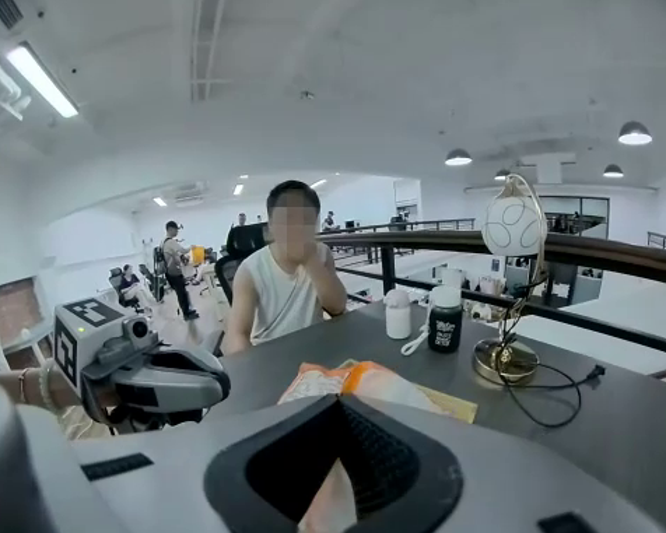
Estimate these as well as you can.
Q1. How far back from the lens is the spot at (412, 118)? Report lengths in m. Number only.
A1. 3.56

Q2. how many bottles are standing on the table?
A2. there are two bottles on the table.

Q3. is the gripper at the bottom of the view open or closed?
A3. it looks closed, with its tips together.

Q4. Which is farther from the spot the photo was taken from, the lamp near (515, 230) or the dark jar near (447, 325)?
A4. dark jar

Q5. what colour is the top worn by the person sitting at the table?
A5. their top is white.

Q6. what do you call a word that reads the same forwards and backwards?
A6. a palindrome

